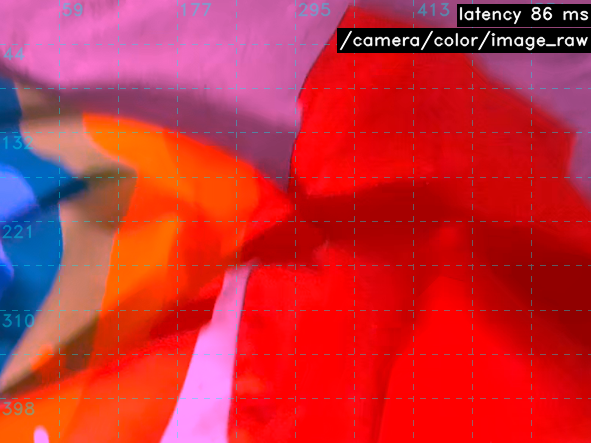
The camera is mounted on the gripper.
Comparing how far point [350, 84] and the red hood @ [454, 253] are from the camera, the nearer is the red hood @ [454, 253].
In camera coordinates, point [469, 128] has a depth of 175 millimetres.
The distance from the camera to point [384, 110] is 184 millimetres.
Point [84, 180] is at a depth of 249 millimetres.
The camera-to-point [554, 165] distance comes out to 174 millimetres.
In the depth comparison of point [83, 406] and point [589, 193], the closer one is point [83, 406].
